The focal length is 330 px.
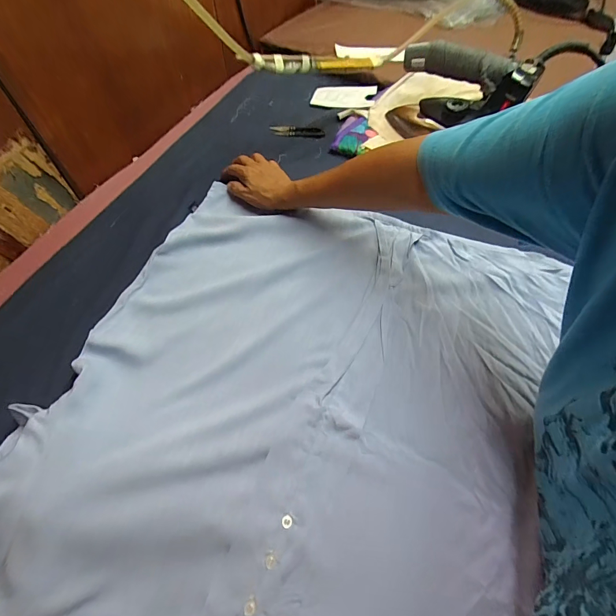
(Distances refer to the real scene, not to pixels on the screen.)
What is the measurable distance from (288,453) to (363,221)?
346mm

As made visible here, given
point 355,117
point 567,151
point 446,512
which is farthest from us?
point 355,117

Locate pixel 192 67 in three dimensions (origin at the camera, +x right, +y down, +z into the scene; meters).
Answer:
(-0.237, -0.495, 0.688)

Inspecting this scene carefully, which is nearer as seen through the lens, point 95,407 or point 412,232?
point 95,407

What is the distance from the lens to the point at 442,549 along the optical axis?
31.3 centimetres

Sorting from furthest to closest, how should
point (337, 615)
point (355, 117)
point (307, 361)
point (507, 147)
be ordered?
1. point (355, 117)
2. point (307, 361)
3. point (337, 615)
4. point (507, 147)

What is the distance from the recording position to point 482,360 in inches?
16.04

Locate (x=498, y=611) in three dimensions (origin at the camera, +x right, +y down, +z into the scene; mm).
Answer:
(166, 264, 291)

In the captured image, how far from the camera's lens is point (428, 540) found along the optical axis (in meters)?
0.316

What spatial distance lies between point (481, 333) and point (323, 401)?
0.724ft

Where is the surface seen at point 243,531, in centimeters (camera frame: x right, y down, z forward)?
(-6.0, 21.0, 31.4)

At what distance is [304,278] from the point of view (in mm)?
457

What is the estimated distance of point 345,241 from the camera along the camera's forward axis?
1.617 ft

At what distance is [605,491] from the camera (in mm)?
222

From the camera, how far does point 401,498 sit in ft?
1.089

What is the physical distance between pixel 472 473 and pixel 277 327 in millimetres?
266

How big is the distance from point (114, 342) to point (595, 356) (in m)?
0.467

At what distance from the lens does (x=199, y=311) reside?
1.426 ft

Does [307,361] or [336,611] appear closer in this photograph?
[336,611]

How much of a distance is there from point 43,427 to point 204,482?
163mm

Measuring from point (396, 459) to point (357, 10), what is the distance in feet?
3.676

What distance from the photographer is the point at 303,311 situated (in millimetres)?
436
